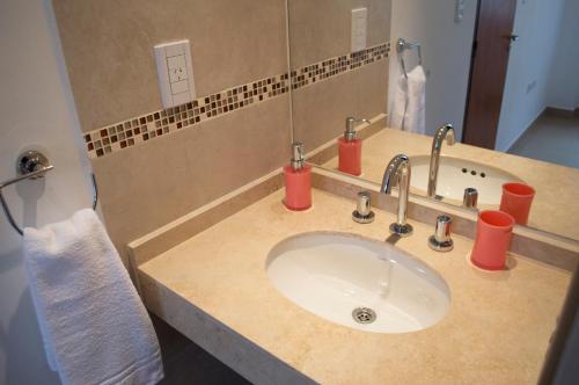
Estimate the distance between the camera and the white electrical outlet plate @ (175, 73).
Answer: ~1.2 meters
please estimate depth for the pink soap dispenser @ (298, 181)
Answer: ~1.4 meters
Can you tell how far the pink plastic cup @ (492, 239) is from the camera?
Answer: ~1.2 meters
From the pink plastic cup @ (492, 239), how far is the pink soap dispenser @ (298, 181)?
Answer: ~0.4 meters
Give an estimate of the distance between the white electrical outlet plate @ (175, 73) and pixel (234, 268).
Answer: ~0.4 meters
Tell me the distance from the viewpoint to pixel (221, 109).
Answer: ~1.3 meters
